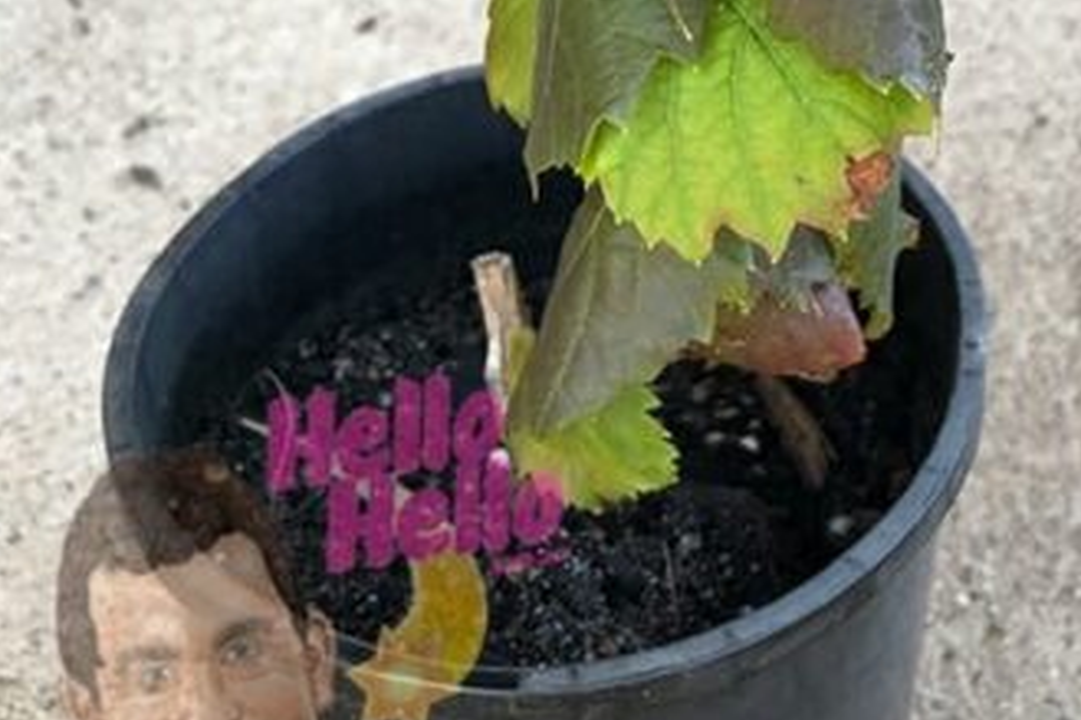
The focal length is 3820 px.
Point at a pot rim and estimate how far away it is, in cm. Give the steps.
Pixel: (681, 652)
Opposite edges: (129, 297), (918, 540)
Apparent span = √((918 - 129)² + (540 - 297)²) = 826 px
Actual span ≈ 18.2 cm
Distance = focal length × actual span / apparent span = 3820 × 18.2 / 826 = 84.2 cm
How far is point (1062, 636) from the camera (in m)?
1.11
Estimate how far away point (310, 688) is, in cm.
84.2
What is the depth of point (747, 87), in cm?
80.8
